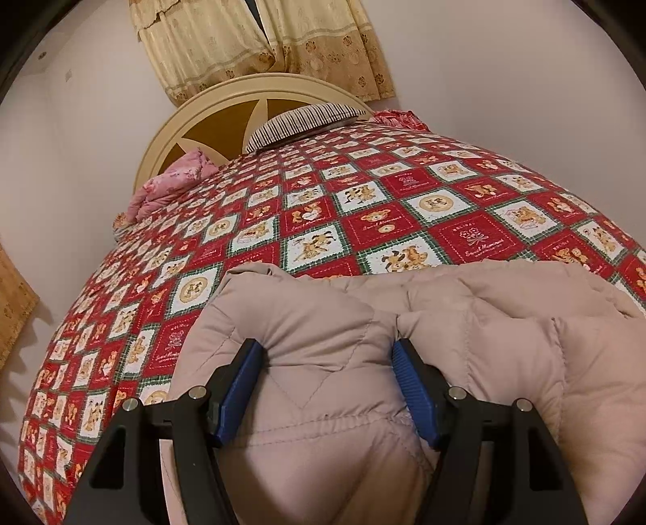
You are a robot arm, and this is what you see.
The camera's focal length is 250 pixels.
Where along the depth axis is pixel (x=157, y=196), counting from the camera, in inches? 39.6 in
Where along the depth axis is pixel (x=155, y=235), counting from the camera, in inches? 25.3 in
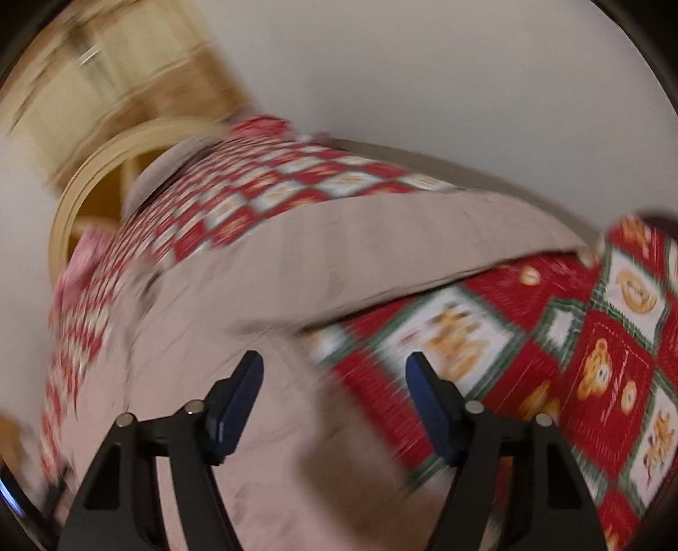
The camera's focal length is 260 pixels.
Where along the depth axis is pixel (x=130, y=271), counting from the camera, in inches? 13.0 in
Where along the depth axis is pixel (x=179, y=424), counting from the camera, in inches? 2.4 in
